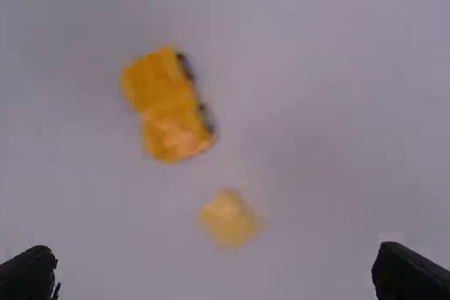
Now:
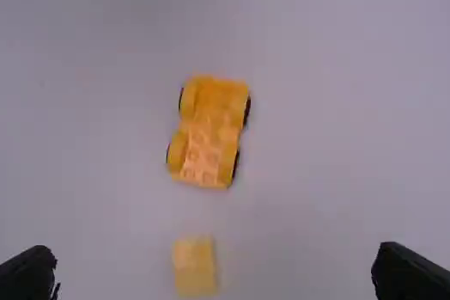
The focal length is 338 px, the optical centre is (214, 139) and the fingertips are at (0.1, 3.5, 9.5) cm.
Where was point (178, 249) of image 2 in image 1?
[207, 213]
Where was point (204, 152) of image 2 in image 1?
[173, 126]
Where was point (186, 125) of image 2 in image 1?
[145, 114]
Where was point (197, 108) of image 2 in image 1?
[143, 93]
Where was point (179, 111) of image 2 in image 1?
[133, 106]
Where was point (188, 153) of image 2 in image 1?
[162, 135]
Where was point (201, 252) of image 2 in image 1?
[230, 205]
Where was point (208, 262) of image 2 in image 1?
[240, 210]
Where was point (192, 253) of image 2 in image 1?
[222, 209]
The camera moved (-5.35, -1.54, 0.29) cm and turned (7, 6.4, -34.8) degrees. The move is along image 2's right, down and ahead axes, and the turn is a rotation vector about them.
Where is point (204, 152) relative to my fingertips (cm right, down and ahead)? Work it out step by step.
Match in image 1: (173, 126)
Lens distortion: small
Corrected for the turn = (173, 126) rotated by (-7, -6.4, 34.8) degrees = (139, 132)
Shift in x = 139 - 204 = -65 px
Pixels from centre = 139 - 214 = -75 px
Depth = (focal length * move right - pixels from centre * move ahead) / shift = (338 * (-5.35) - (-75) * 0.29) / (-65) = (-1808.3 - (-21.75)) / (-65) = -1786.55 / (-65) = 27.5 cm
Right of the camera = (x - centre x) * depth / focal length = (204 - 214) * 27.5 / 338 = -0.8 cm
Down from the camera = (y - centre y) * depth / focal length = (152 - 139) * 27.5 / 338 = 1.1 cm
From the fingertips = (right, down, depth) - fingertips = (-0.8, 1.1, 27.5) - (0.1, 3.5, 9.5) = (-0.9, -2.4, 18.0) cm
Between the fingers? no
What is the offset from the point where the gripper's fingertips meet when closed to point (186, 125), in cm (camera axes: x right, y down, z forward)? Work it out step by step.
Match in image 1: (145, 114)
Lens distortion: small
Corrected for the turn = (145, 114) rotated by (-7, -6.4, 34.8) degrees = (123, 106)
Shift in x = 123 - 186 = -63 px
Pixels from centre = 123 - 214 = -91 px
Depth = (focal length * move right - pixels from centre * move ahead) / shift = (338 * (-5.35) - (-91) * 0.29) / (-63) = (-1808.3 - (-26.39)) / (-63) = -1781.91 / (-63) = 28.3 cm
Right of the camera = (x - centre x) * depth / focal length = (186 - 214) * 28.3 / 338 = -2.3 cm
Down from the camera = (y - centre y) * depth / focal length = (125 - 139) * 28.3 / 338 = -1.2 cm
From the fingertips = (right, down, depth) - fingertips = (-2.3, -1.2, 28.3) - (0.1, 3.5, 9.5) = (-2.4, -4.7, 18.8) cm
Between the fingers? no
